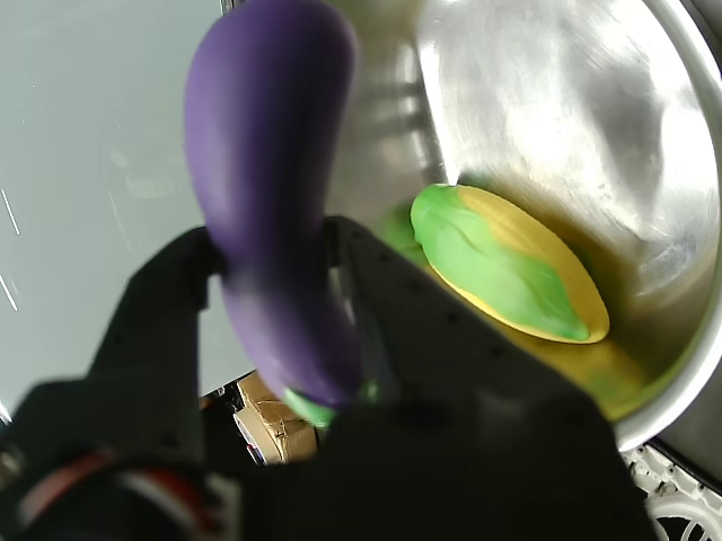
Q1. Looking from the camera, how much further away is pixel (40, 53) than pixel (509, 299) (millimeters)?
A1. 81 mm behind.

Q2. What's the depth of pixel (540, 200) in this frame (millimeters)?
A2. Maybe 221 mm.

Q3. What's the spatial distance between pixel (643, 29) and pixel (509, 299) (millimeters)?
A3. About 137 mm apart.

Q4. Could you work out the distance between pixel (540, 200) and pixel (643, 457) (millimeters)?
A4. roughly 161 mm

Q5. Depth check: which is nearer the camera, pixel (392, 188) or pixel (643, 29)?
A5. That would be pixel (643, 29).

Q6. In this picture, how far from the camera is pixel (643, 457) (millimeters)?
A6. Maybe 218 mm.

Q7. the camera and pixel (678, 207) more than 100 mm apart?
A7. yes

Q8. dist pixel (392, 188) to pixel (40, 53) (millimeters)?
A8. Estimated: 308 mm.

